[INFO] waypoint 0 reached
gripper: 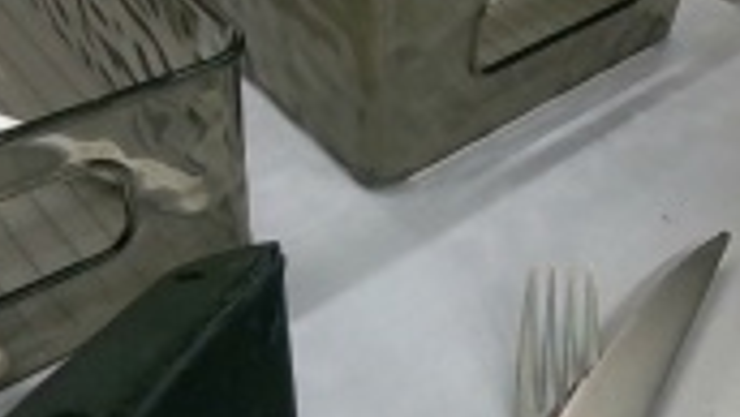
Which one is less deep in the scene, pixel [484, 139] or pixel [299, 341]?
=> pixel [299, 341]
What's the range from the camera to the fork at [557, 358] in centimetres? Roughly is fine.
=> 25 cm
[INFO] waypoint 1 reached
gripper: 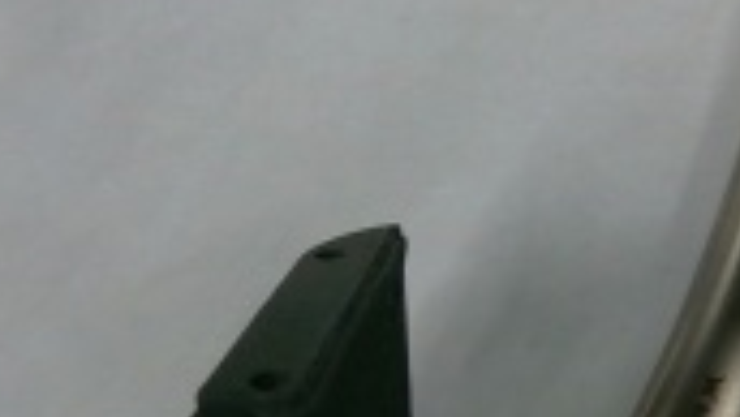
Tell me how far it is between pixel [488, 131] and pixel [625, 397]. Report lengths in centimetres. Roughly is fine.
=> 4 cm
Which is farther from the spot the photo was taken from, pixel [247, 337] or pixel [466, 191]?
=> pixel [466, 191]
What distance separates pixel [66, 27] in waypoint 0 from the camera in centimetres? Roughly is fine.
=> 33 cm
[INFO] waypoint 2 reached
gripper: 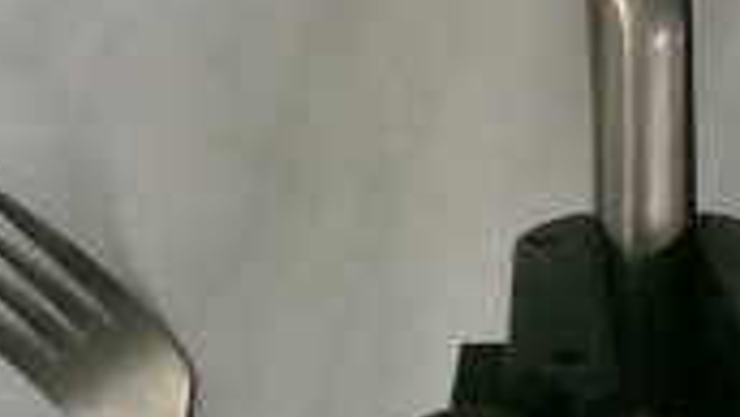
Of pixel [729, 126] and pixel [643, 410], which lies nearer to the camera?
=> pixel [643, 410]
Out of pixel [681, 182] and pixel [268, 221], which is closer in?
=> pixel [681, 182]
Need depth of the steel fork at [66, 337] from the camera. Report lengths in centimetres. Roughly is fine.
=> 19 cm
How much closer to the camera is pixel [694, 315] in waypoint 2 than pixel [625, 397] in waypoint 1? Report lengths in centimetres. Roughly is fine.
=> 4 cm
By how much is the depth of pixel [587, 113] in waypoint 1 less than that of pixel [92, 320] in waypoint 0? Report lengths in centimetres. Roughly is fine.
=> 13 cm
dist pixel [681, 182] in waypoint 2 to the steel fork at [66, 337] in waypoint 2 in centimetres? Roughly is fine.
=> 13 cm
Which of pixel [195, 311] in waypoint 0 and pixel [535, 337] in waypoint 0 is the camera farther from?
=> pixel [535, 337] in waypoint 0
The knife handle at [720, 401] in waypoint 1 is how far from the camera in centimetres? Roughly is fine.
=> 12 cm
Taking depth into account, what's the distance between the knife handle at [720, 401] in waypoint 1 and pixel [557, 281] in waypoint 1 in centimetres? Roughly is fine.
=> 3 cm
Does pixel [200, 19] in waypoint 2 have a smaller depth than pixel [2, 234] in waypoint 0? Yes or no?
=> yes
